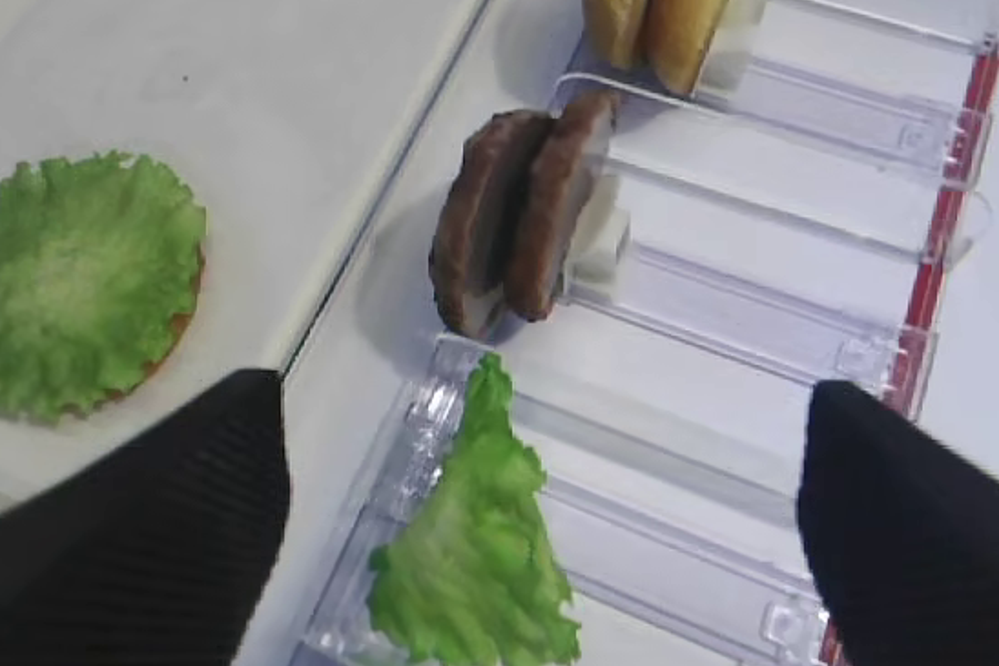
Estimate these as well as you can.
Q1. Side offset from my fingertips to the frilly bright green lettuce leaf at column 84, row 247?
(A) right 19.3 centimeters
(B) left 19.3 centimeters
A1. B

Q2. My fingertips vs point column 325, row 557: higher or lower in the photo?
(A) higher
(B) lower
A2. A

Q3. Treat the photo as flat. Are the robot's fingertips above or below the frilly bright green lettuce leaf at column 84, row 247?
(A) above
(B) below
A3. B

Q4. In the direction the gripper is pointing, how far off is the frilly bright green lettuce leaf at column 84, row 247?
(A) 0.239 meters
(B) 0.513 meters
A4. A

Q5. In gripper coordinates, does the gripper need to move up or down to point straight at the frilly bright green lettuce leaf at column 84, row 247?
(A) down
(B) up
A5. A

